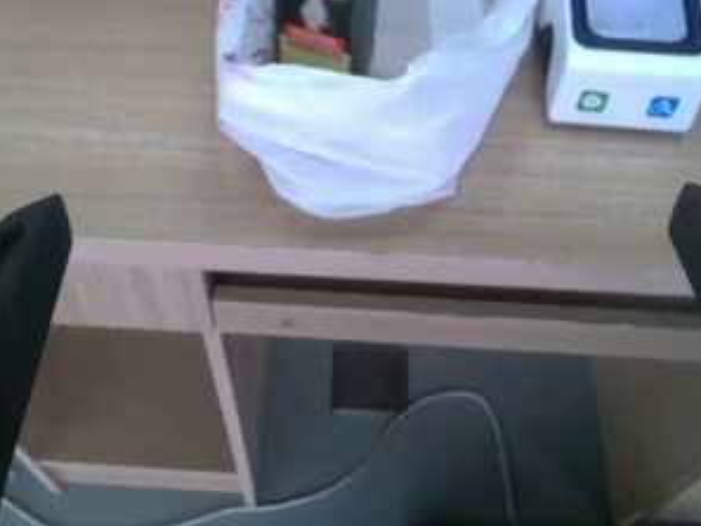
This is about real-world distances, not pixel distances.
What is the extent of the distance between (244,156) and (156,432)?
0.62 m

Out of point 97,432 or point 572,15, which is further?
point 97,432

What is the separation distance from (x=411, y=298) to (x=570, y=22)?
0.700ft

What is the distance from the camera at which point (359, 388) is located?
1184 mm

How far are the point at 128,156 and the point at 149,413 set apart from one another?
0.61 metres

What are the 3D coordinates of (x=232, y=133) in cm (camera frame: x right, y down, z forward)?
(-7.0, -7.7, 46.1)

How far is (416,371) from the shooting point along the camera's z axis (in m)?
1.21

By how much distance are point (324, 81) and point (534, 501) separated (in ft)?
2.84

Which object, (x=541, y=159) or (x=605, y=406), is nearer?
(x=541, y=159)

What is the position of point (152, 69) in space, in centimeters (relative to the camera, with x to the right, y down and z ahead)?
(-14.2, -13.8, 55.0)

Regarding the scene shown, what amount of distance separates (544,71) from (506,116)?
0.05 meters

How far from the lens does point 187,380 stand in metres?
1.06

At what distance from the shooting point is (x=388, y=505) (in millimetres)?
1100

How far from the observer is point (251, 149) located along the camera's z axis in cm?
46.6

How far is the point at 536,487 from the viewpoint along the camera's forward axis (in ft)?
3.70

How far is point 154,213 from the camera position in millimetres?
483

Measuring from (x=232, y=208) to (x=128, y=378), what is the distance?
646mm

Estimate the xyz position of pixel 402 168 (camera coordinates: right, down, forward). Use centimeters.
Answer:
(3.0, -5.4, 45.8)

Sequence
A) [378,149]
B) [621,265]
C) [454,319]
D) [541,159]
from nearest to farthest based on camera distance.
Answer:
[378,149]
[621,265]
[541,159]
[454,319]

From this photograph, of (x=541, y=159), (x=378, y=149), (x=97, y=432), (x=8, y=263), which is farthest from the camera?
(x=97, y=432)

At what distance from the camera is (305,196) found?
1.493 feet

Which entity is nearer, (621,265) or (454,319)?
(621,265)

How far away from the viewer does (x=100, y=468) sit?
1.00 meters
